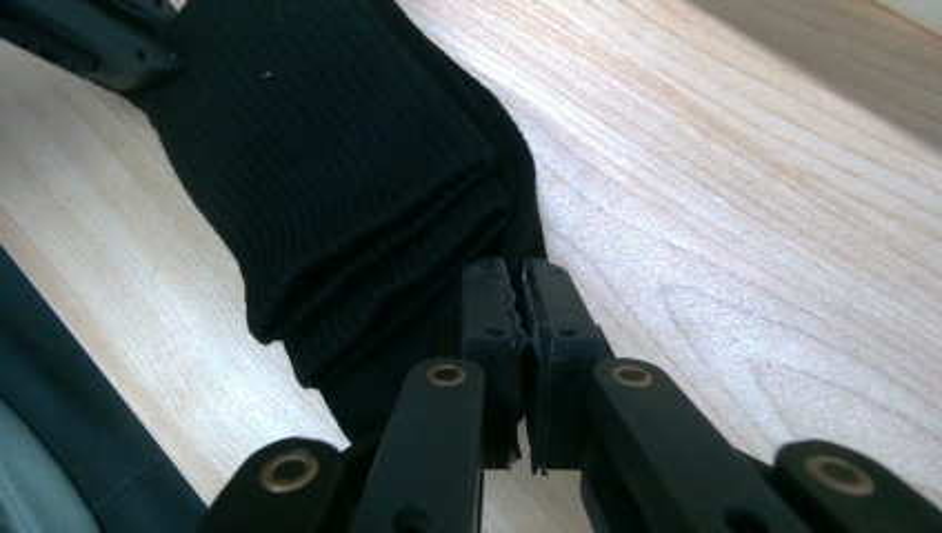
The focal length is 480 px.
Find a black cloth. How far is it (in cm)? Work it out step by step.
Position in the image: (347, 152)
Edge pixels: (238, 258), (449, 61)
Span in pixels = sqrt((449 - 238)**2 + (258 - 61)**2) = 289 px
Real span ~ 7.9 cm
Depth = focal length * real span / span in pixels = 480 * 7.9 / 289 = 13.1 cm
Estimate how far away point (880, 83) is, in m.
0.120
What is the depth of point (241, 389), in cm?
14.4
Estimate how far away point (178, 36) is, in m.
0.133
